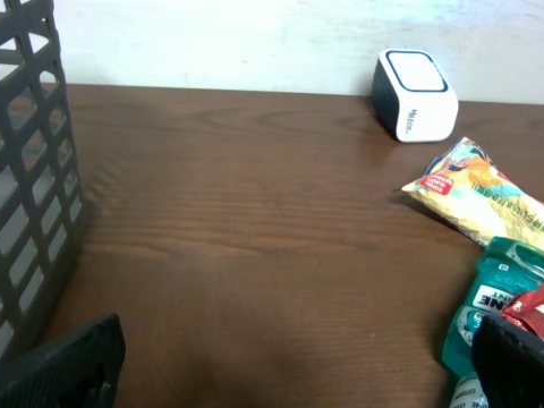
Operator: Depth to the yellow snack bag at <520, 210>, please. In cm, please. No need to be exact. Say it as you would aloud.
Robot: Thirty-one centimetres
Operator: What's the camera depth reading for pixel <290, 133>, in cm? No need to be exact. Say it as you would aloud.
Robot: Forty-eight centimetres
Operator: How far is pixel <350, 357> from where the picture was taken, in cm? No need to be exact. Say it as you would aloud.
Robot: Twenty-four centimetres
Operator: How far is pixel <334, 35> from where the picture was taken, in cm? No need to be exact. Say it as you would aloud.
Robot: Fifty-three centimetres
